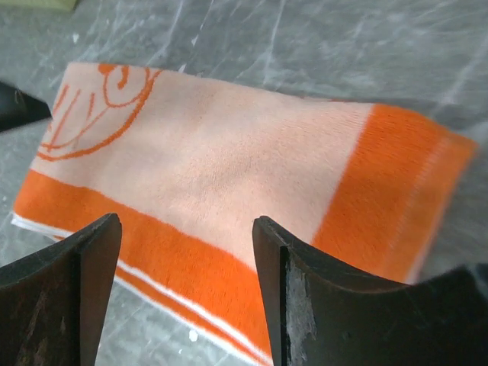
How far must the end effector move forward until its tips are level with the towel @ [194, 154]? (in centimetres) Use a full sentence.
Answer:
The approach depth from the fingertips to the towel is about 10.9 centimetres.
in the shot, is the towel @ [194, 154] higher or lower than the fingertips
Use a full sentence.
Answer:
The towel @ [194, 154] is higher in the shot.
